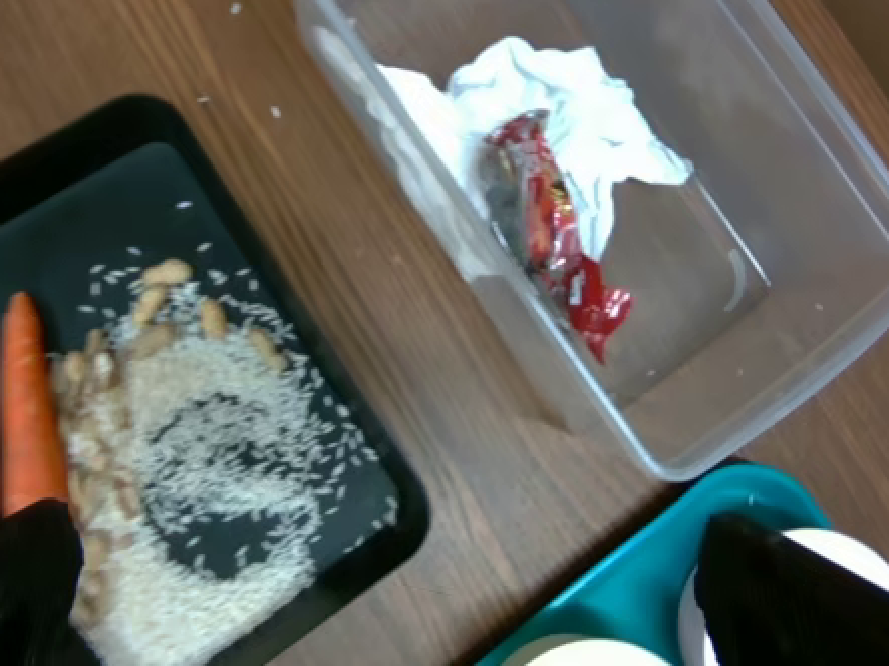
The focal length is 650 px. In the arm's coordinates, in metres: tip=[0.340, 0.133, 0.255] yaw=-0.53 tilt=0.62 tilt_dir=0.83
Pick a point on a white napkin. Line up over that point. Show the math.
White napkin: at (550, 95)
Going straight down, the gripper lands at: (317, 441)
Error right in the picture ≈ 0.129 m
Error up in the picture ≈ 0.197 m
Picture right, in the arm's axes = (cos(yaw), sin(yaw)) = (cos(-0.53), sin(-0.53)) = (0.863, -0.506)
Picture up, in the arm's axes = (-sin(yaw), cos(yaw)) = (0.506, 0.863)
Move = error right · picture right + error up · picture up = 0.129 · (0.863, -0.506) + 0.197 · (0.506, 0.863) = (0.211, 0.105) m
Goal = tip + move = (0.340, 0.133) + (0.211, 0.105) = (0.551, 0.238) m
Distance to move = √(0.211² + 0.105²) = 0.236 m
Already lined up (within 0.02 m)? 0.236 ≥ 0.02, so no
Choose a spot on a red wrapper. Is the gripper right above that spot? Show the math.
Red wrapper: at (550, 225)
Going straight down, the gripper lands at: (317, 441)
Error right in the picture ≈ 0.117 m
Error up in the picture ≈ 0.113 m
Picture right, in the arm's axes = (cos(yaw), sin(yaw)) = (cos(-0.53), sin(-0.53)) = (0.863, -0.506)
Picture up, in the arm's axes = (-sin(yaw), cos(yaw)) = (0.506, 0.863)
Move = error right · picture right + error up · picture up = 0.117 · (0.863, -0.506) + 0.113 · (0.506, 0.863) = (0.158, 0.038) m
Goal = tip + move = (0.340, 0.133) + (0.158, 0.038) = (0.498, 0.171) m
Distance to move = √(0.158² + 0.038²) = 0.163 m
Lined up (within 0.02 m)? 0.163 ≥ 0.02, so no
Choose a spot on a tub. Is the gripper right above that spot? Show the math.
Tub: at (791, 366)
Going straight down, the gripper lands at: (317, 441)
Error right in the picture ≈ 0.221 m
Error up in the picture ≈ 0.039 m
Picture right, in the arm's axes = (cos(yaw), sin(yaw)) = (cos(-0.53), sin(-0.53)) = (0.863, -0.506)
Picture up, in the arm's axes = (-sin(yaw), cos(yaw)) = (0.506, 0.863)
Move = error right · picture right + error up · picture up = 0.221 · (0.863, -0.506) + 0.039 · (0.506, 0.863) = (0.210, -0.078) m
Goal = tip + move = (0.340, 0.133) + (0.210, -0.078) = (0.550, 0.055) m
Distance to move = √(0.210² + (-0.078)²) = 0.224 m
Lined up (within 0.02 m)? 0.224 ≥ 0.02, so no
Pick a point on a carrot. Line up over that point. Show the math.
Carrot: at (29, 406)
Going straight down, the gripper lands at: (317, 441)
Error right in the picture ≈ -0.142 m
Error up in the picture ≈ 0.017 m
Picture right, in the arm's axes = (cos(yaw), sin(yaw)) = (cos(-0.53), sin(-0.53)) = (0.863, -0.506)
Picture up, in the arm's axes = (-sin(yaw), cos(yaw)) = (0.506, 0.863)
Move = error right · picture right + error up · picture up = -0.142 · (0.863, -0.506) + 0.017 · (0.506, 0.863) = (-0.114, 0.087) m
Goal = tip + move = (0.340, 0.133) + (-0.114, 0.087) = (0.226, 0.220) m
Distance to move = √((-0.114)² + 0.087²) = 0.143 m
Already lined up (within 0.02 m)? 0.143 ≥ 0.02, so no
